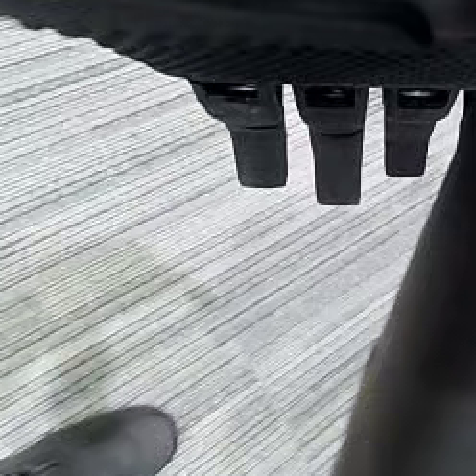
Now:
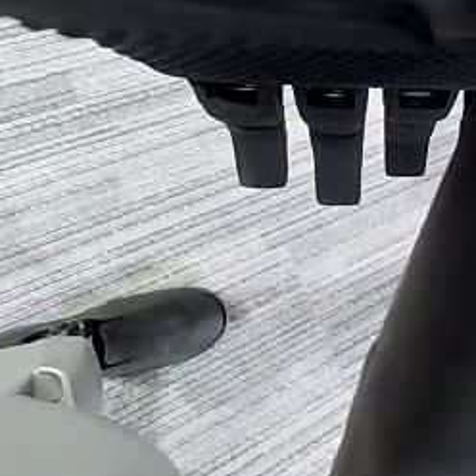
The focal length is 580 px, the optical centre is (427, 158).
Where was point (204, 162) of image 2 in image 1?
[136, 262]
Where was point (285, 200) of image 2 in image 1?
[231, 290]
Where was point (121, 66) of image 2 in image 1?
[28, 166]
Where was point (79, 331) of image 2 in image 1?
out of view
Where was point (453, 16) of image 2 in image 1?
on the gripper
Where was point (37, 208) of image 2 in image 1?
out of view
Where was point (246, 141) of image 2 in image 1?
on the gripper
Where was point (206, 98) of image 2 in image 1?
on the gripper
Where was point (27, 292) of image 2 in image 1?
out of view
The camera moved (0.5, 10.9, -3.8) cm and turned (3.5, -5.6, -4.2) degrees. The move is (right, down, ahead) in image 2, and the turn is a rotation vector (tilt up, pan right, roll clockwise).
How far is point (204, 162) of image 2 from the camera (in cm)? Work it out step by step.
Match in image 1: (136, 262)
Lens distortion: small
Without the rotation = (136, 262) rotated by (-3.5, 5.6, 4.2) degrees = (193, 275)
Shift in y = 275 - 162 = 113 px
Pixels from centre = 275 - 158 = 117 px
Depth = (focal length · move down - pixels from centre · move ahead) / shift = (580 · 10.9 - 117 · (-3.8)) / 113 = (6322 - (-444.6)) / 113 = 6766.6 / 113 = 59.9 cm
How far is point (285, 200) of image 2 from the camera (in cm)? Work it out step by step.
Match in image 1: (231, 290)
Lens distortion: small
Without the rotation = (231, 290) rotated by (-3.5, 5.6, 4.2) degrees = (280, 311)
Shift in y = 311 - 200 = 111 px
Pixels from centre = 311 - 158 = 153 px
Depth = (focal length · move down - pixels from centre · move ahead) / shift = (580 · 10.9 - 153 · (-3.8)) / 111 = (6322 - (-581.4)) / 111 = 6903.4 / 111 = 62.2 cm
